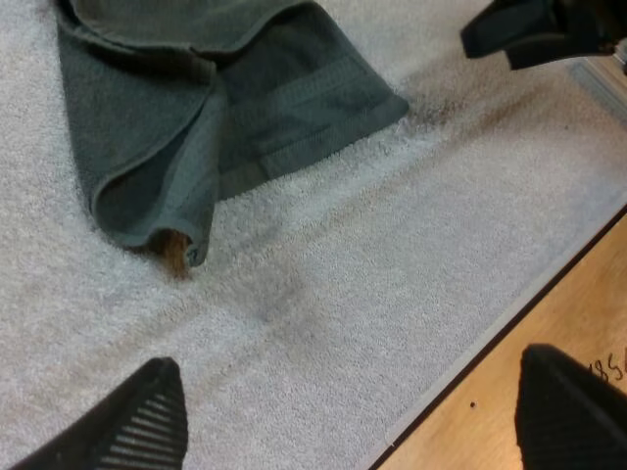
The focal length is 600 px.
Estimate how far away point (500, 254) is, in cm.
45.5
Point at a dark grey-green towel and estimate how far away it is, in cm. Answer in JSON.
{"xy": [201, 100], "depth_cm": 43.2}
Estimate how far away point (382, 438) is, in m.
0.37
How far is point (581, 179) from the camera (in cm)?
51.3
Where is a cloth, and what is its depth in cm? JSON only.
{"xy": [358, 274], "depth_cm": 41.2}
